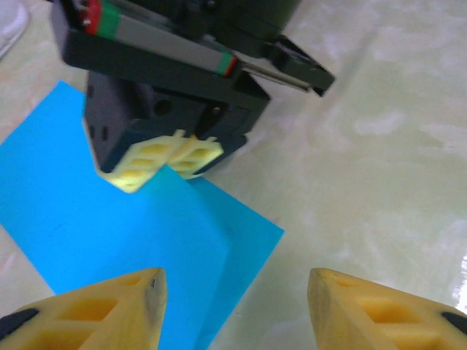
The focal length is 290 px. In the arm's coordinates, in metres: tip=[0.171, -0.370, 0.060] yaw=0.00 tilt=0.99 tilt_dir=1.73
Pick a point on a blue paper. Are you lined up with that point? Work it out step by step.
Blue paper: pixel (85, 232)
Going straight down, the gripper lands at: (259, 280)
Error right in the image ≈ -0.097 m
Error up in the image ≈ 0.024 m
Image right, in the arm's axes = (cos(yaw), sin(yaw)) = (cos(0.00), sin(0.00)) = (1.000, 0.000)
Image up, in the arm's axes = (-sin(yaw), cos(yaw)) = (0.000, 1.000)
Move = error right · image right + error up · image up = -0.097 · (1.000, 0.000) + 0.024 · (0.000, 1.000) = (-0.097, 0.024) m
New position = tip + move = (0.171, -0.370) + (-0.097, 0.024) = (0.074, -0.346) m
Length of the move = √((-0.097)² + 0.024²) = 0.100 m
Lined up (within 0.02 m)? 0.100 ≥ 0.02, so no
